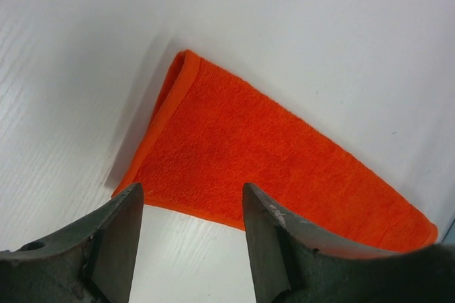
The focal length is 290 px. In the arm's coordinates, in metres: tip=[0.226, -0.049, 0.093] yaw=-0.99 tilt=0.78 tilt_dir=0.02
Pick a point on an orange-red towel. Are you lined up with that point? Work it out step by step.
Orange-red towel: at (225, 140)
Where the gripper would land if it went straight down: (145, 157)
Gap right in the image ≈ 0.073 m
Gap up in the image ≈ 0.005 m
Image right, in the arm's axes = (cos(yaw), sin(yaw)) = (cos(-0.99), sin(-0.99)) = (0.549, -0.836)
Image up, in the arm's axes = (-sin(yaw), cos(yaw)) = (0.836, 0.549)
Move = gap right × image right + gap up × image up = 0.073 × (0.549, -0.836) + 0.005 × (0.836, 0.549) = (0.044, -0.058) m
Target = tip + move = (0.226, -0.049) + (0.044, -0.058) = (0.270, -0.107) m
Length of the move = √(0.044² + (-0.058)²) = 0.073 m
Lined up (within 0.02 m)? 0.073 ≥ 0.02, so no
